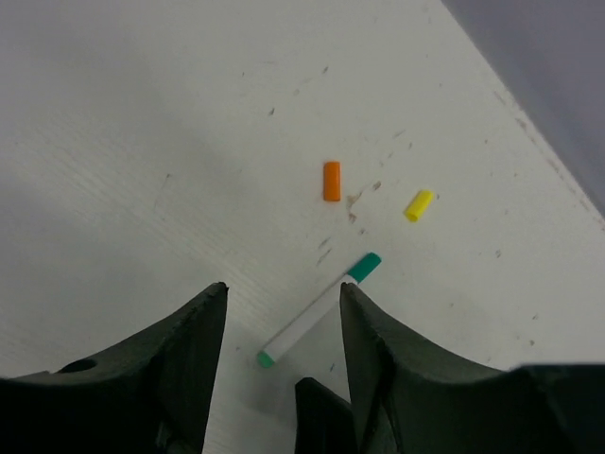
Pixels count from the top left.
Prompt: Quick one: the loose orange cap @ (x=331, y=181) nearer the lens than pixel (x=184, y=202)?
Response: No

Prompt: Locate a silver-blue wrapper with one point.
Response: No silver-blue wrapper visible

Prompt: How far apart are pixel (x=324, y=410) and pixel (x=176, y=115) in real space, point to point (cm)? Just the number.
Response: 20.9

